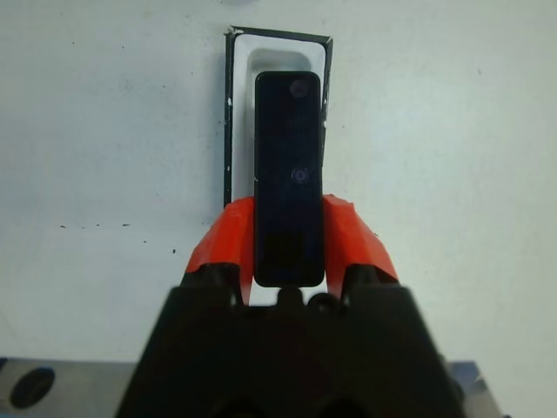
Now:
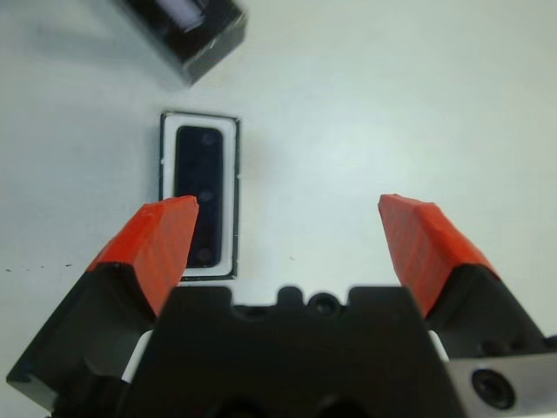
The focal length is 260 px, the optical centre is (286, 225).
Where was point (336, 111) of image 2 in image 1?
[463, 30]
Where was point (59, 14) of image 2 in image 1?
out of view
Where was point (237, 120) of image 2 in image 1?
[327, 42]
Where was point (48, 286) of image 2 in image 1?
[107, 245]
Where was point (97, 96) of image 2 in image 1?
[149, 13]
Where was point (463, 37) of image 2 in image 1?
out of view
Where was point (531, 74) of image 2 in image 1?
out of view
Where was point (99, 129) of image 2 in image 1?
[152, 59]
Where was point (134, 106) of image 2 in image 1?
[193, 26]
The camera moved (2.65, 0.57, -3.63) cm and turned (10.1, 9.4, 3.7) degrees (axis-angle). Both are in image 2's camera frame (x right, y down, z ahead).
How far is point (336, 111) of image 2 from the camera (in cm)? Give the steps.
Same point in image 1: (463, 30)
Lens distortion: small
Without the rotation = (463, 30) rotated by (-10.1, -9.4, -3.7) degrees = (384, 98)
Shift in x = 384 − 336 = 48 px
Pixels from centre = 384 − 286 = 98 px
Depth = (focal length × move right − pixels from centre × move ahead) ÷ shift = (260 × 2.65 − 98 × (-3.63)) ÷ 48 = (689 − (-355.74)) ÷ 48 = 1044.74 ÷ 48 = 21.8 cm
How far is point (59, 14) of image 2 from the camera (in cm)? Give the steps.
Same point in image 1: out of view, so can't triangulate
Depth ≈ 16.1 cm
